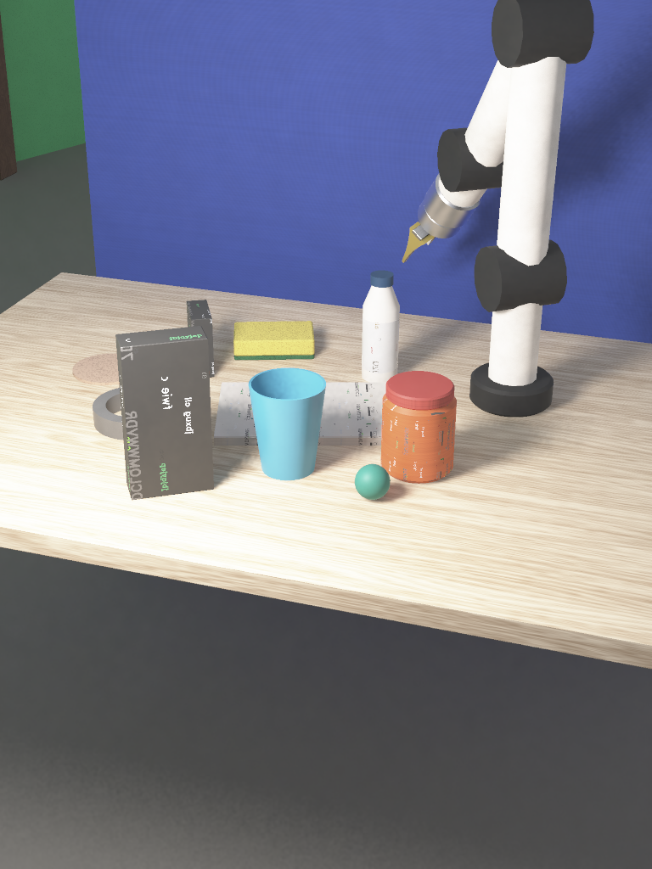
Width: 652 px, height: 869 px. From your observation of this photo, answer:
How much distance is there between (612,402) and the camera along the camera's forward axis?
1.67 metres

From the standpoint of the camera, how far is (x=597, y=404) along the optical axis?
1660 millimetres

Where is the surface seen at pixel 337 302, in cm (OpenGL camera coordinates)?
(1.9, 21.7, -211.7)

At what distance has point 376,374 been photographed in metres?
1.71

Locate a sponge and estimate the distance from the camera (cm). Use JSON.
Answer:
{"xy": [273, 340], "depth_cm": 177.0}

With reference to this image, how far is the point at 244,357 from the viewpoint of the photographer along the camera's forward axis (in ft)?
5.83

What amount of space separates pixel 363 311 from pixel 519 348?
0.21 metres

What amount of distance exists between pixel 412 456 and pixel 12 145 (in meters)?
3.69

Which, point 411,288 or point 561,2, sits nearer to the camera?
point 561,2

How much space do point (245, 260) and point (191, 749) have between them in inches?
31.13

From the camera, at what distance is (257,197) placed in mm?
2079

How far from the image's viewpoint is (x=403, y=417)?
4.702 feet

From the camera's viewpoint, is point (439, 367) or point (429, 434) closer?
point (429, 434)

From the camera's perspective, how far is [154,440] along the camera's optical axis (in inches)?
55.50

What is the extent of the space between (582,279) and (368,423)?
0.56m

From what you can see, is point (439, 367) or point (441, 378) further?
point (439, 367)

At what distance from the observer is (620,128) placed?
6.095 feet

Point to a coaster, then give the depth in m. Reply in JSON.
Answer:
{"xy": [98, 370], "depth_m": 1.738}

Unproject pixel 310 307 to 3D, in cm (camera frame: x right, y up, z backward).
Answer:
(-2.4, 19.2, -195.7)
